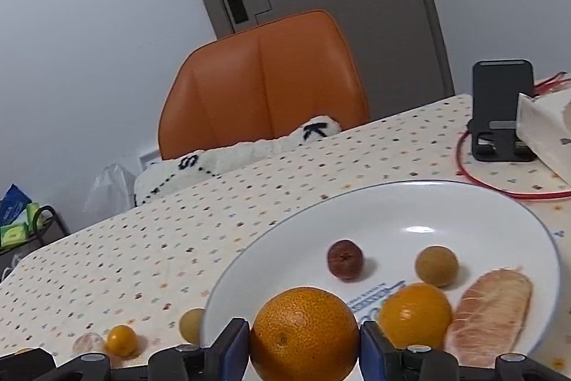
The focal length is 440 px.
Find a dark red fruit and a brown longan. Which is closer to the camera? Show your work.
Dark red fruit: pixel (345, 258), depth ≈ 28.5 cm
Brown longan: pixel (437, 266), depth ≈ 24.9 cm
Comparison: 24.9 < 28.5
Closer: brown longan
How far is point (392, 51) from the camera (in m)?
1.679
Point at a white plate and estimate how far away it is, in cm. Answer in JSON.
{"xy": [515, 213], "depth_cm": 24.4}
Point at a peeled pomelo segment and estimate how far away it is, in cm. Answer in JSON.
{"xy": [489, 315], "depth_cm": 19.6}
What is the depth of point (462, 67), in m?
1.588
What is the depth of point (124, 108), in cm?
166.2
